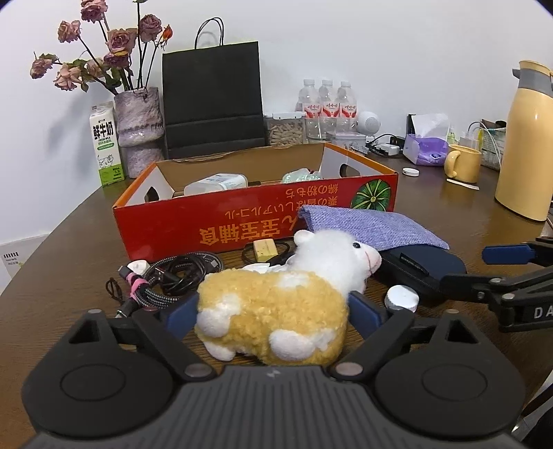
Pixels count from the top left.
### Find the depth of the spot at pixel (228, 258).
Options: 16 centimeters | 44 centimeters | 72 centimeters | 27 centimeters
27 centimeters

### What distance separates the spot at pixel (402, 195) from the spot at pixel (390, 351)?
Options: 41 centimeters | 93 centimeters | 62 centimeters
41 centimeters

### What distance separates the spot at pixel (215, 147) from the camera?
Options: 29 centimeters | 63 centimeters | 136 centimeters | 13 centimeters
63 centimeters

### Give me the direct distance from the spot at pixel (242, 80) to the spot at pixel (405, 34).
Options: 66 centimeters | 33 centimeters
66 centimeters

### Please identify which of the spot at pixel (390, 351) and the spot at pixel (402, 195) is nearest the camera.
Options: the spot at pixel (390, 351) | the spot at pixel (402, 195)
the spot at pixel (390, 351)

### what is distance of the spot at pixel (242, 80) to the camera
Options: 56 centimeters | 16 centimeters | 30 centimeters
56 centimeters

